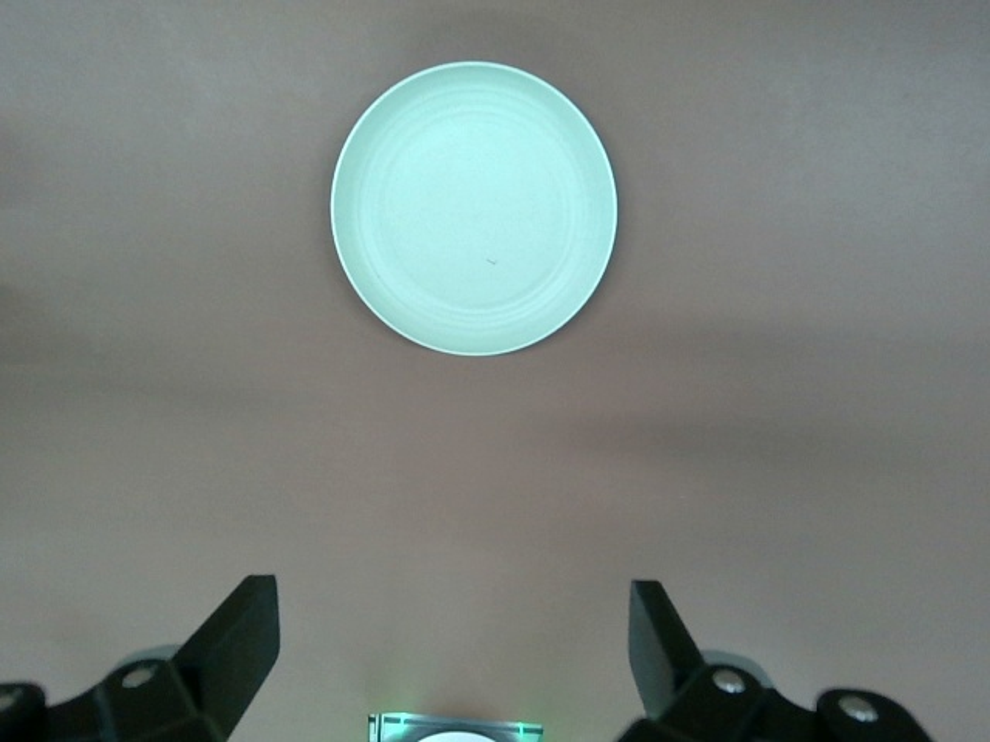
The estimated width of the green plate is 8.9 inches.
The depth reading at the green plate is 19.3 inches.
